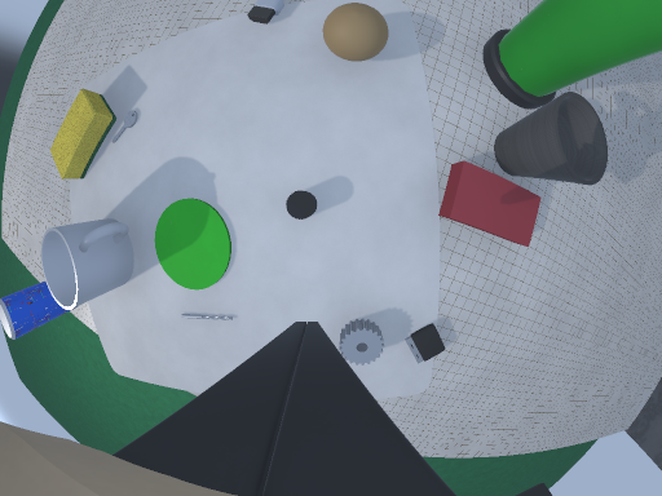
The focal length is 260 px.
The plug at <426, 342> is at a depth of 229 mm.
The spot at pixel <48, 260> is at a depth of 164 mm.
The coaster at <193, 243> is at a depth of 228 mm.
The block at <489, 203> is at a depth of 188 mm.
